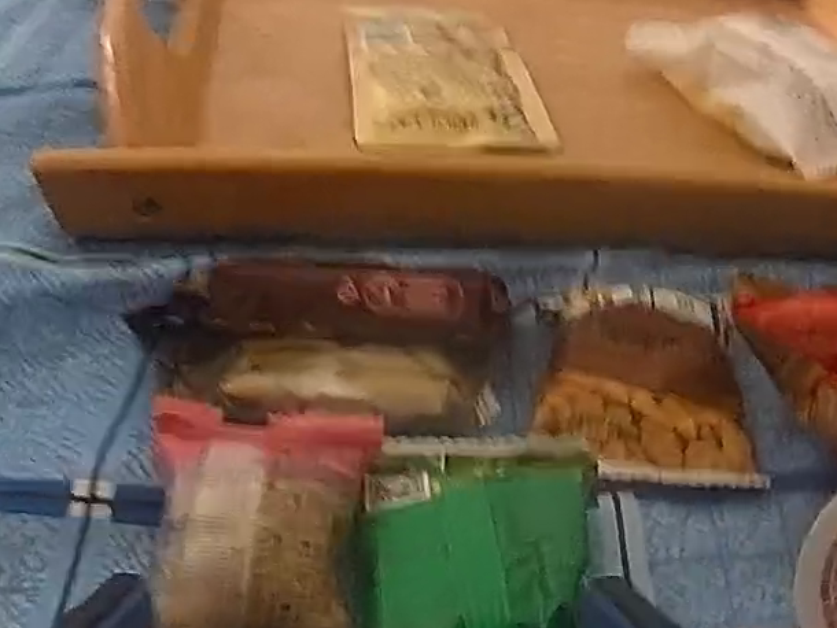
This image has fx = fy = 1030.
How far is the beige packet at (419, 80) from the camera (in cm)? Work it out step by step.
Physical size ≈ 6.6 cm
Edges: (349, 80), (531, 80)
Size in the image = 531 − 349 = 182 px
Distance from the camera = focal length × physical size / size in the image = 1030 × 6.6 / 182 = 37.4 cm
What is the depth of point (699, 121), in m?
0.356
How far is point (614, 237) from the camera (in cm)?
29.0
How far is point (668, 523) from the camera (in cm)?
20.8
